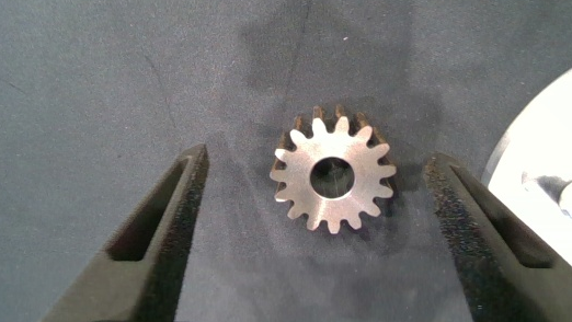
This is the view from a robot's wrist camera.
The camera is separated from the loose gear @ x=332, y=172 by 13 cm.
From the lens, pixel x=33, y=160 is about 15 cm away.
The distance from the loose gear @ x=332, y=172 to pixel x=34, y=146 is 13 cm.
